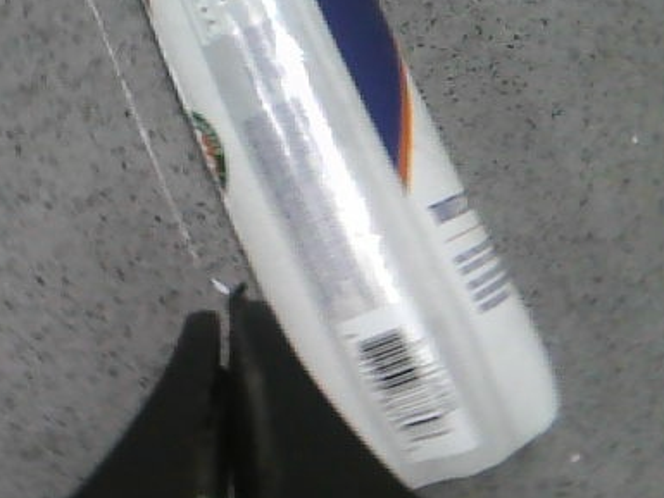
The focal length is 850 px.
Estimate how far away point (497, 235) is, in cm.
33.4
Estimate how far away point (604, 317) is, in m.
0.338
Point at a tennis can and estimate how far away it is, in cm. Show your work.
Pixel: (387, 286)
Endpoints: (223, 194), (424, 102)
Apparent span = sqrt((424 - 223)^2 + (194 - 102)^2) = 221 px
True span ≈ 7.0 cm
Distance = focal length * true span / apparent span = 850 * 7.0 / 221 = 26.9 cm
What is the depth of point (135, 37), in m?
0.312
